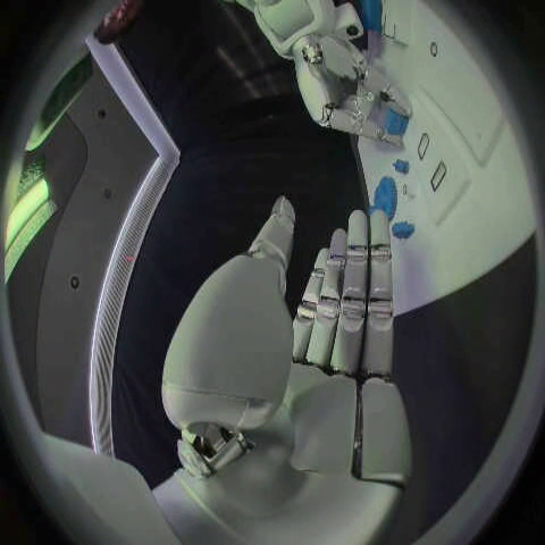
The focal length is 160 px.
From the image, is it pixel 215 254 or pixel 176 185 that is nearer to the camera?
pixel 215 254

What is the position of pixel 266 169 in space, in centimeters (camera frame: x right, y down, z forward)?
(-7.6, -58.3, 99.9)

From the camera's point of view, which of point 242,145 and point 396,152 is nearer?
point 396,152

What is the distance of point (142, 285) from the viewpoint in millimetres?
1020

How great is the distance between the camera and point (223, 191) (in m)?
1.043

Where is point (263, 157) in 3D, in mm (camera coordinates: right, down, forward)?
(-98, -697, 1041)

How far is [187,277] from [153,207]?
0.897 m

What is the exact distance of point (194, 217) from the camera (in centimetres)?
104.8

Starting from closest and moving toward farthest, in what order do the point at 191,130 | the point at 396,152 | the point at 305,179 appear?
the point at 396,152
the point at 305,179
the point at 191,130

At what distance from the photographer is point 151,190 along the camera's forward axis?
1192 millimetres

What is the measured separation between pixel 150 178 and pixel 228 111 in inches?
37.69

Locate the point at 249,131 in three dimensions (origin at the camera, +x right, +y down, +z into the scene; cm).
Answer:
(-24.4, -100.2, 114.0)

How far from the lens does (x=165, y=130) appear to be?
1243mm

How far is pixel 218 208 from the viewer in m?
1.006

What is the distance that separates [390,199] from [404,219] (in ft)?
0.142

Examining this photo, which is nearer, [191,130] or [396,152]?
[396,152]

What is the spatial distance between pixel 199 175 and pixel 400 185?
57.63 inches

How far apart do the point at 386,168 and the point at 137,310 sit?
158.7 cm

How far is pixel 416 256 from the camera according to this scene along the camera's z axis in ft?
0.517

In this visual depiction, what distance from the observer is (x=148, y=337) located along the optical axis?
88.8 cm

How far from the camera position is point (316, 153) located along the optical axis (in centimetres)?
93.7

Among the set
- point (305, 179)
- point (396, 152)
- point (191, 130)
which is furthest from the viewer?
point (191, 130)

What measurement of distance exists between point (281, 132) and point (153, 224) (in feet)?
4.340
